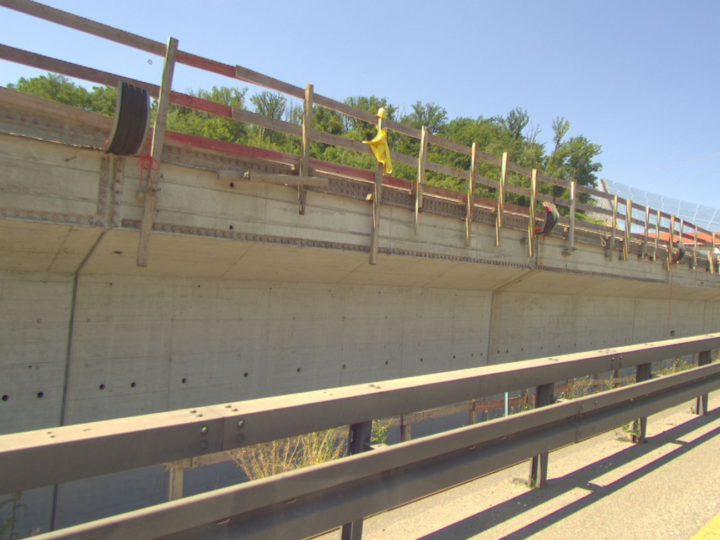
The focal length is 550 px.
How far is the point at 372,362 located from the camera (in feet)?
36.1

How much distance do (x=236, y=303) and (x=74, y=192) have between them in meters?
3.29

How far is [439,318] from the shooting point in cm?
1251

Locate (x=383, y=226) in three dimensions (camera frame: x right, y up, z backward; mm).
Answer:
(389, 719, -9657)

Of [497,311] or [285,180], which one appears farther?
[497,311]

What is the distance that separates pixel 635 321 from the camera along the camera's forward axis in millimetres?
20949

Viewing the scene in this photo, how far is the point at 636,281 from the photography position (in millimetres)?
18591

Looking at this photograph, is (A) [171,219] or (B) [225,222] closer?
(A) [171,219]

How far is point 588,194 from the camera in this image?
1491 cm

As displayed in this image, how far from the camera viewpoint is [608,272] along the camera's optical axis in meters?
16.5

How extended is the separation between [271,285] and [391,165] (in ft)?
9.21

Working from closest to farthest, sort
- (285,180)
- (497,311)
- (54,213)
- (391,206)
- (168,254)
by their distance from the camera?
1. (54,213)
2. (168,254)
3. (285,180)
4. (391,206)
5. (497,311)

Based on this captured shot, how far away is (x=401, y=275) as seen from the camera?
36.5 ft

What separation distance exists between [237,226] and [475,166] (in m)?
5.56

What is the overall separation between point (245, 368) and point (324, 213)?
275cm

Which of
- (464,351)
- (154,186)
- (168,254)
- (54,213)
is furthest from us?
(464,351)

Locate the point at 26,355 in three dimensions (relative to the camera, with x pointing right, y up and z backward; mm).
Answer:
(-4166, -1022, -6623)

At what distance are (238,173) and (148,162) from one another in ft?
4.19

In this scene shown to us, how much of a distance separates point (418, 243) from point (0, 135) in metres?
6.84

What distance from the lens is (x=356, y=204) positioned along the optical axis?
9202mm

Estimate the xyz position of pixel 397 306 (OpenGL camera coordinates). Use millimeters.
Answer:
(759, -732, -11503)

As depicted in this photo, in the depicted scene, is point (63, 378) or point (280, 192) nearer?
point (63, 378)

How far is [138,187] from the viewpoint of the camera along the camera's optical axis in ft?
21.5
